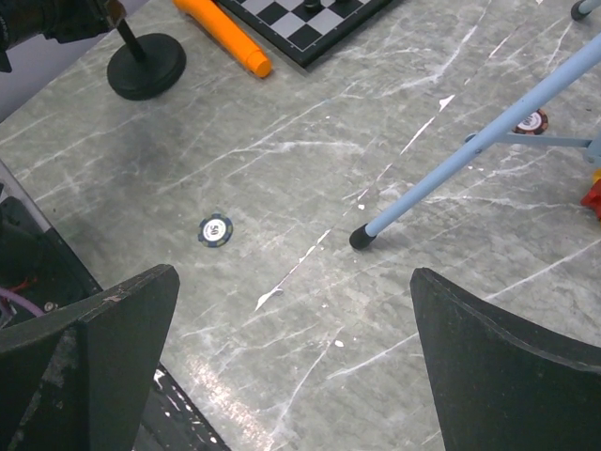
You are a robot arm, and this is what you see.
The distance between the camera and the spot at 501,192 comes out to 407 mm.
Of the spot at 69,378 and the spot at 549,130, nearest the camera position is the spot at 69,378.
Of the spot at 113,381 and the spot at 221,279, the shallower in depth is the spot at 113,381.
The depth at the spot at 191,186 is 490 mm.
From the viewpoint of this photo, the spot at 446,132 is 448 mm away.
Straight-line distance, the spot at 113,381 to the spot at 69,378: 20 mm.
